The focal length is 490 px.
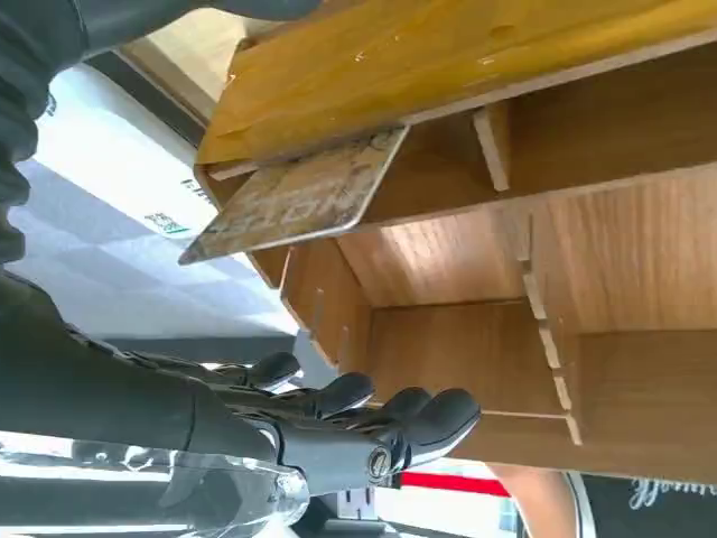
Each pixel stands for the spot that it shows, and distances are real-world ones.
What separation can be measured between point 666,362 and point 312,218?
0.580ft

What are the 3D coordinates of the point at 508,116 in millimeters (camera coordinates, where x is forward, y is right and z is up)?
(143, 44, 45)

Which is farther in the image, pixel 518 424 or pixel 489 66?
pixel 518 424

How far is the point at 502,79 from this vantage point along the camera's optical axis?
11.5 cm

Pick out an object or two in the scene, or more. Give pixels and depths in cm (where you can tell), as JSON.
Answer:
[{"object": "beige patterned card", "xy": [296, 209], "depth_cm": 11.9}, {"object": "box", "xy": [660, 248]}]

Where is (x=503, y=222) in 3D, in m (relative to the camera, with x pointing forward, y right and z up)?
(0.197, 0.059, 0.019)

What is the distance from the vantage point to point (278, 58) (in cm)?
17.6

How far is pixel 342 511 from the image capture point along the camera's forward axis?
120.3 cm

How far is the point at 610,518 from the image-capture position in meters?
0.823

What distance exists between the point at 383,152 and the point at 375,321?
0.478ft

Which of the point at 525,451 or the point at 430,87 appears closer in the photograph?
the point at 430,87

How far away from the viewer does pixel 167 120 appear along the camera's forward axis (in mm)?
225

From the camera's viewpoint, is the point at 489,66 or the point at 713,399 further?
the point at 713,399

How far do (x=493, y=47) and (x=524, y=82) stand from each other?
1.6 centimetres

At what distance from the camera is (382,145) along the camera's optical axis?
5.02 inches

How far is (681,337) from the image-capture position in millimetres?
206

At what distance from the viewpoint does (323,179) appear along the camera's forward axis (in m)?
0.126
